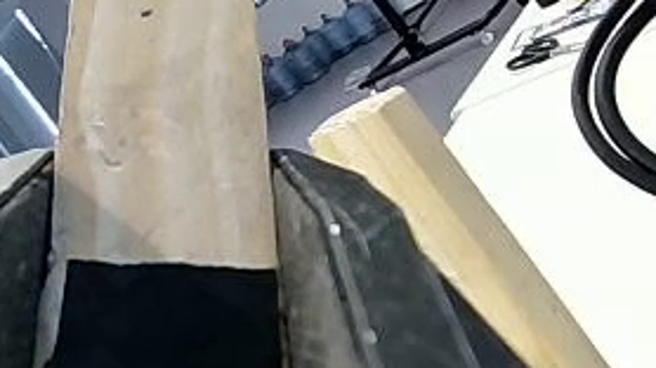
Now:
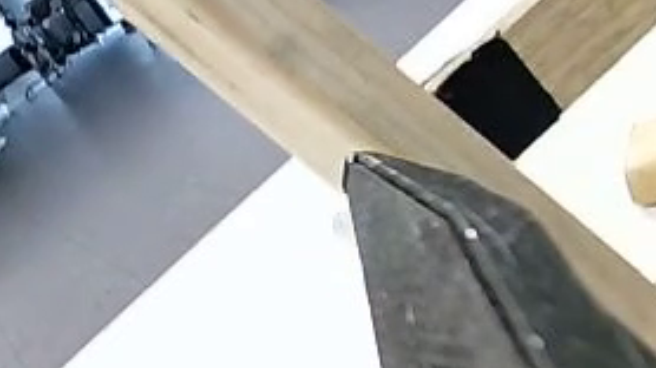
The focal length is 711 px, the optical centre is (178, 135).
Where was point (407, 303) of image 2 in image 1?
on the gripper
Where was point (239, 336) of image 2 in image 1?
out of view
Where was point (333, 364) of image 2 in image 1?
out of view
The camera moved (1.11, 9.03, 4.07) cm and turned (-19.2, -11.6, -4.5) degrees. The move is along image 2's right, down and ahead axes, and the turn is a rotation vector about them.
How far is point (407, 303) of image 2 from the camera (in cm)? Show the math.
In image 1: it moves with the camera, so can't triangulate
Depth ≈ 8.1 cm
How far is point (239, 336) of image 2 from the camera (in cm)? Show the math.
In image 1: out of view, so can't triangulate
Depth ≈ 39.2 cm
